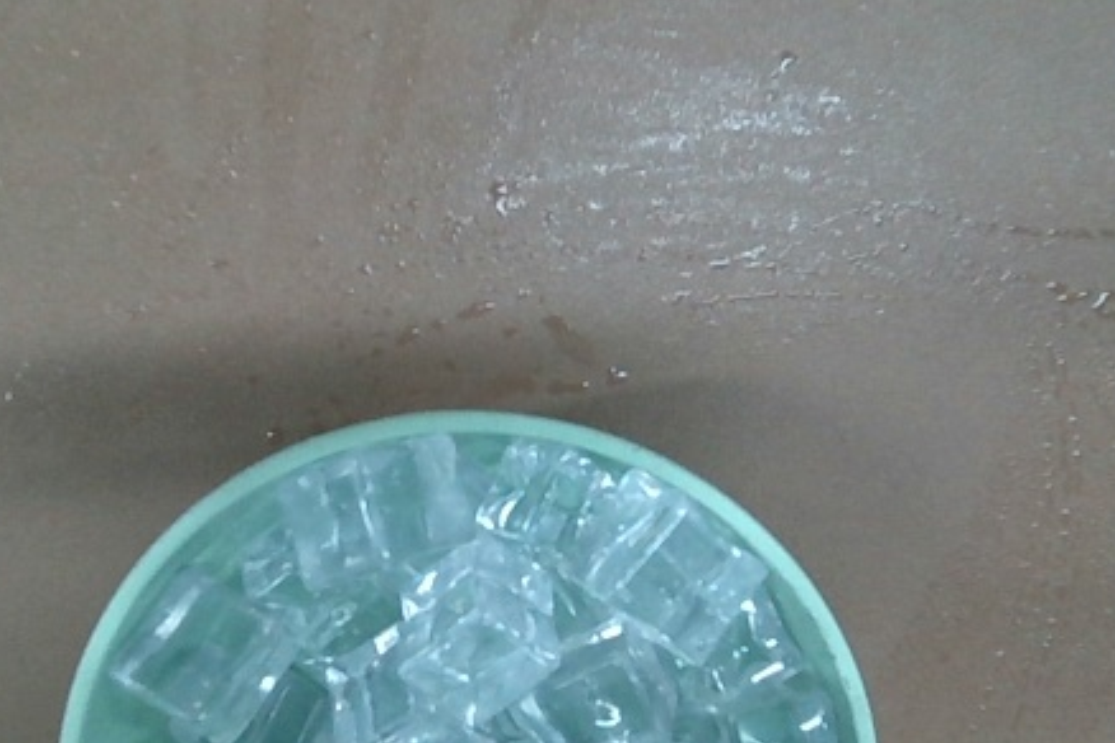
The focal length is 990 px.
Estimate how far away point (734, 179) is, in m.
0.20
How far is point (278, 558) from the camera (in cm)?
16.2
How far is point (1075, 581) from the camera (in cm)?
21.3
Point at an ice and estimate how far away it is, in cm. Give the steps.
Location: (207, 660)
Opposite edges: (152, 612), (268, 692)
Apparent span = √((268 - 152)² + (692 - 612)²) = 141 px
Physical span ≈ 2.4 cm
Distance from the camera = focal length × physical span / apparent span = 990 × 2.4 / 141 = 16.9 cm
